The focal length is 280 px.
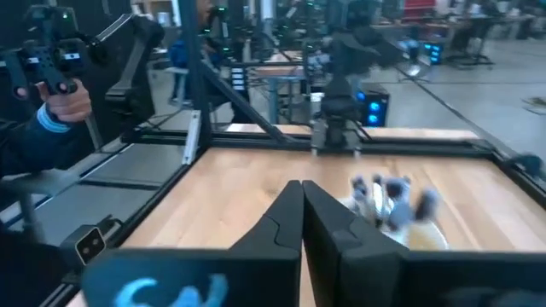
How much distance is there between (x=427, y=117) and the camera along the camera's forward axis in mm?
3020

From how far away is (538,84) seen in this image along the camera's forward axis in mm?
3670

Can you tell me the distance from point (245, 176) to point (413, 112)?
10.025ft

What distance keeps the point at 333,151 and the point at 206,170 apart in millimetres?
339

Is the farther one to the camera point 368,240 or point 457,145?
point 457,145

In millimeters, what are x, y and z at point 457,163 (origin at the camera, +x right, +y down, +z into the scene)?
(452, 23, 668)

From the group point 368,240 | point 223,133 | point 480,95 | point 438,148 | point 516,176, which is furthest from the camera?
point 480,95

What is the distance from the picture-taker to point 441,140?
0.76 meters

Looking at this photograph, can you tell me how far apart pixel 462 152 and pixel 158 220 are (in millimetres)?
741

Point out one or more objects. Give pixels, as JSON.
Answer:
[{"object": "controller", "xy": [53, 73]}]

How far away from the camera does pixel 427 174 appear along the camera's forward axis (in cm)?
63.3

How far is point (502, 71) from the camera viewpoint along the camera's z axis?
403.6 centimetres

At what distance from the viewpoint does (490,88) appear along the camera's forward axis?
3734 mm

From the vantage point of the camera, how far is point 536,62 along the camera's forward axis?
4166 millimetres

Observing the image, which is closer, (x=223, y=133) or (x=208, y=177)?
(x=208, y=177)

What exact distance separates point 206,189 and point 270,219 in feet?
1.92

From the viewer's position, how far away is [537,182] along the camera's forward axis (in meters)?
0.56

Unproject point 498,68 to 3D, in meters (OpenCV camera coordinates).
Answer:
(3.440, -1.289, 4.152)
